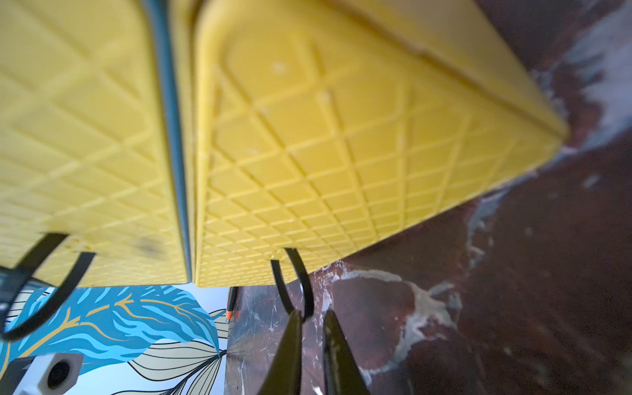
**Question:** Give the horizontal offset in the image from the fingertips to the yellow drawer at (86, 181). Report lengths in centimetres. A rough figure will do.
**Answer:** left by 5 cm

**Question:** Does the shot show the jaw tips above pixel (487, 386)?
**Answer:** yes

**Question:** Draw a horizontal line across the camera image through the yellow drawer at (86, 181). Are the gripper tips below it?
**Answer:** yes

